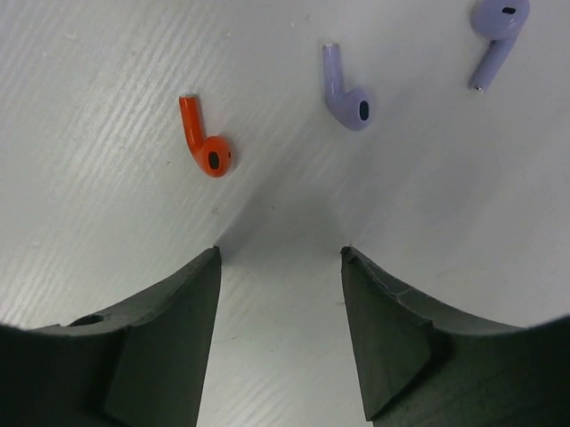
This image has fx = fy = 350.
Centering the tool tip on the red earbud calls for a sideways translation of 2.6 cm left.
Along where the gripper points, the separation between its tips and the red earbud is 1.7 cm.
